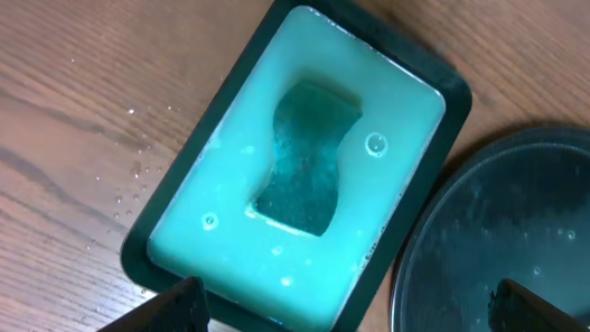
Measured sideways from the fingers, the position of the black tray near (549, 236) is 20.9 cm right.
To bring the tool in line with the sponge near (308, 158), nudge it left.
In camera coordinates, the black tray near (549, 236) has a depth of 37.9 cm.
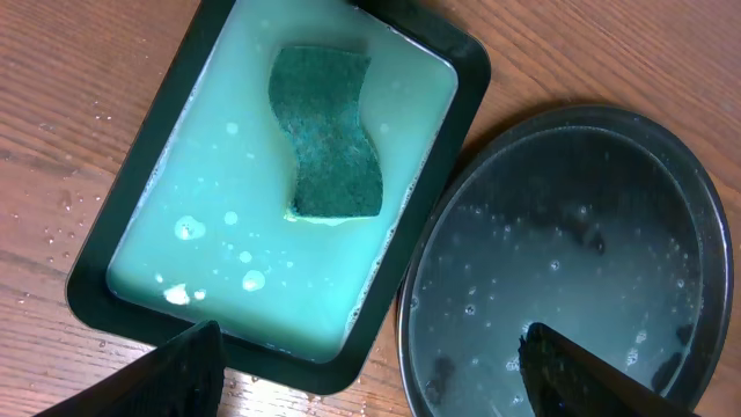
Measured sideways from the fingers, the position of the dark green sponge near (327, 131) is 3.1 cm left.
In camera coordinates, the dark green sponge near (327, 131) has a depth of 25.0 cm.
